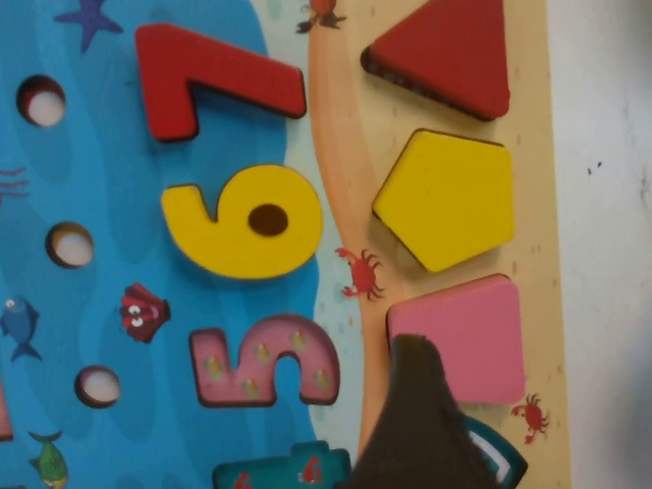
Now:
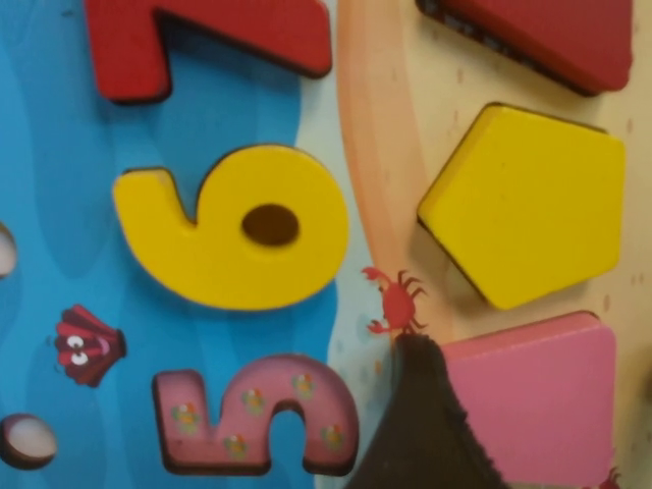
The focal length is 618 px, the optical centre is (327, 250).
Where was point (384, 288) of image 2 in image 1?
[352, 263]
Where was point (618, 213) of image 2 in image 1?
[510, 201]
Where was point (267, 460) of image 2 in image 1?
[274, 397]
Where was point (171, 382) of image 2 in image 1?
[202, 338]
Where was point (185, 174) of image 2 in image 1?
[209, 187]
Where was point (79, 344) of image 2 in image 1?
[137, 312]
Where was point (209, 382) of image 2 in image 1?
[229, 338]
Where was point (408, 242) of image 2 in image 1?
[367, 229]
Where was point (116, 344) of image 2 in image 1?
[163, 311]
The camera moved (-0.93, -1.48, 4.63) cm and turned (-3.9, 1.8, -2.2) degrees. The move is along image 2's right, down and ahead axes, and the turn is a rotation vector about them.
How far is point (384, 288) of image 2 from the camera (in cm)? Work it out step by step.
In image 1: (352, 263)
Lens distortion: small
Without the rotation = (352, 263) rotated by (3.9, -1.8, 2.2) degrees = (333, 222)
Shift in y = 222 - 288 = -66 px
Pixels from centre = 222 - 250 = -28 px
Depth = (focal length * move down - pixels from centre * move ahead) / shift = (618 * (-1.48) - (-28) * 4.63) / (-66) = (-914.64 - (-129.64)) / (-66) = -785 / (-66) = 11.9 cm
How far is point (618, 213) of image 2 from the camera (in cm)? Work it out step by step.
In image 1: (510, 201)
Lens distortion: small
Without the rotation = (510, 201) rotated by (3.9, -1.8, 2.2) degrees = (493, 166)
Shift in x = 493 - 618 = -125 px
Pixels from centre = 493 - 327 = 166 px
Depth = (focal length * move right - pixels from centre * move ahead) / shift = (618 * (-0.93) - 166 * 4.63) / (-125) = (-574.74 - 768.58) / (-125) = -1343.32 / (-125) = 10.7 cm
